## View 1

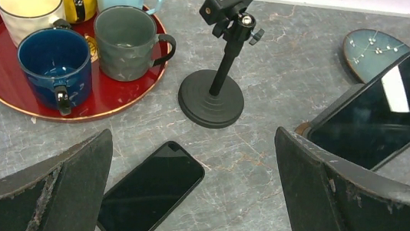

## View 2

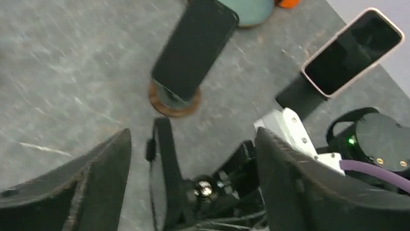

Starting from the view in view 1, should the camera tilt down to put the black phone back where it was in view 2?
Yes
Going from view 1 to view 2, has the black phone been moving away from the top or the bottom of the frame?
The bottom
